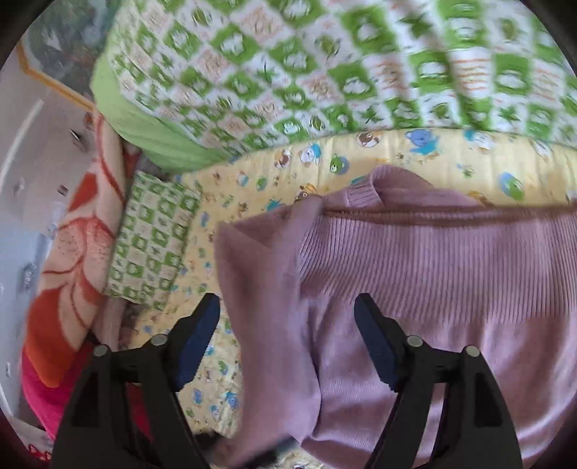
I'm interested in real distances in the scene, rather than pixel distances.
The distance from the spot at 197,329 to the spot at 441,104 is 0.221 m.
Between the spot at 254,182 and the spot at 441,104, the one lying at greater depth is the spot at 254,182.
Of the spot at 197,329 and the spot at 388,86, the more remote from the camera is the spot at 388,86.
